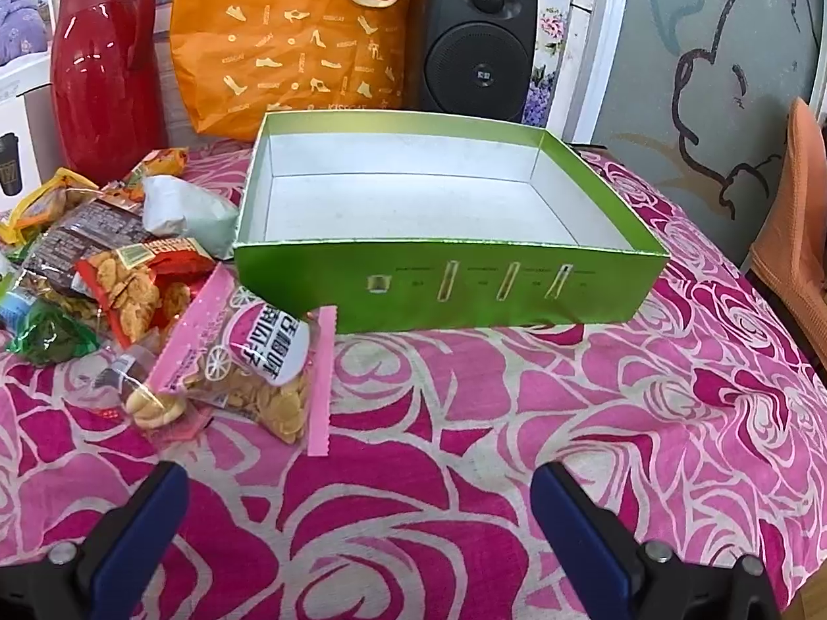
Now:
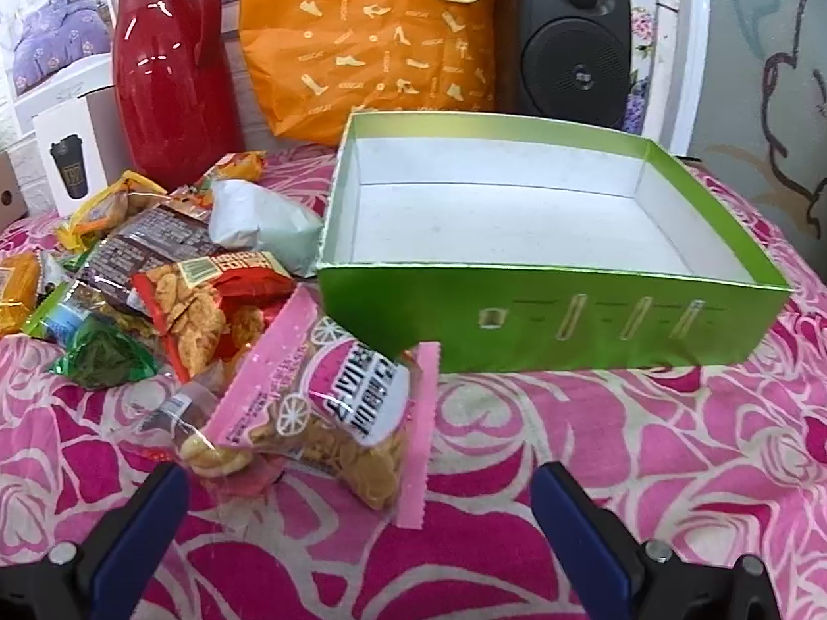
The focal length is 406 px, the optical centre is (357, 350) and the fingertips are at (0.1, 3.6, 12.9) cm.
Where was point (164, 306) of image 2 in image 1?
[106, 286]
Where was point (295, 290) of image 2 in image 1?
[215, 268]
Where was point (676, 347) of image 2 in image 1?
[556, 308]
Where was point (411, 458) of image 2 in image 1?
[315, 398]
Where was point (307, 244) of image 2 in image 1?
[226, 231]
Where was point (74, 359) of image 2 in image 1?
[27, 338]
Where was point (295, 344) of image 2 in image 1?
[217, 310]
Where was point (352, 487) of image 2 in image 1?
[269, 426]
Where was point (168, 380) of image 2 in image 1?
[109, 353]
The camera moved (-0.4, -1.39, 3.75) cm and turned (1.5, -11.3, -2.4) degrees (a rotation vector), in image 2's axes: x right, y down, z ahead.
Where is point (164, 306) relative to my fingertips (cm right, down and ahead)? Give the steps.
In image 1: (106, 286)
Lens distortion: too large to triangulate
Depth by eye ≈ 18.5 cm
Right of the camera ≈ -9.6 cm
Down from the camera ≈ -2.2 cm
Offset = (right, down, depth) - fingertips = (-9.6, -2.2, 18.5) - (0.1, 3.6, 12.9) = (-9.7, -5.8, 5.6) cm
Between the fingers? no
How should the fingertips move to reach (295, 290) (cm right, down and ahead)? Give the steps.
In image 1: (215, 268)
Lens distortion: too large to triangulate
Depth by eye ≈ 17.6 cm
Right of the camera = (x - centre x) · depth / focal length = (295 - 357) · 17.6 / 406 = -2.7 cm
Down from the camera = (y - centre y) · depth / focal length = (290 - 350) · 17.6 / 406 = -2.6 cm
Offset = (right, down, depth) - fingertips = (-2.7, -2.6, 17.6) - (0.1, 3.6, 12.9) = (-2.8, -6.2, 4.7) cm
Between the fingers? no
